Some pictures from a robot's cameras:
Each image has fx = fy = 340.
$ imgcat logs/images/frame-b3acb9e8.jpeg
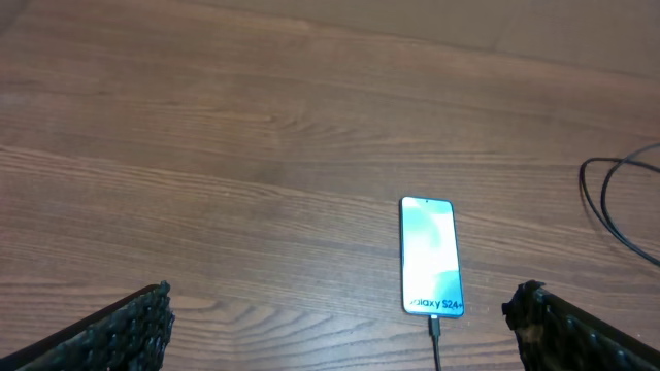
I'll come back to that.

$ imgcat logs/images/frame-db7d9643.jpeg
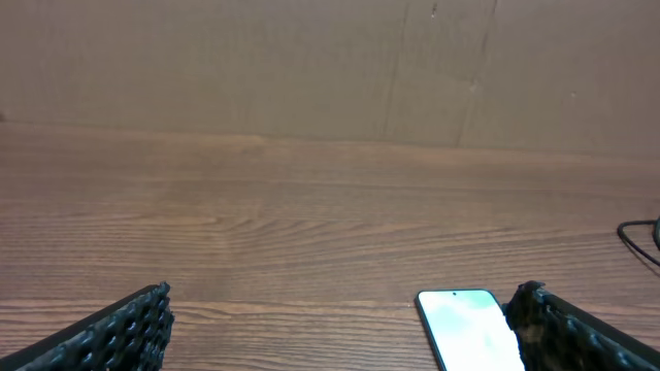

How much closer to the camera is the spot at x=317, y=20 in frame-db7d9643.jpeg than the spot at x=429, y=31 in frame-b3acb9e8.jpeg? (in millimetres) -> 122 mm
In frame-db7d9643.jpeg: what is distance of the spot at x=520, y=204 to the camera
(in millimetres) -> About 476 mm
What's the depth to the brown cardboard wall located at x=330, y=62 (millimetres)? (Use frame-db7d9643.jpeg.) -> About 561 mm
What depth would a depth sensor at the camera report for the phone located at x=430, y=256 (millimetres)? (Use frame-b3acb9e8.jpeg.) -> About 437 mm
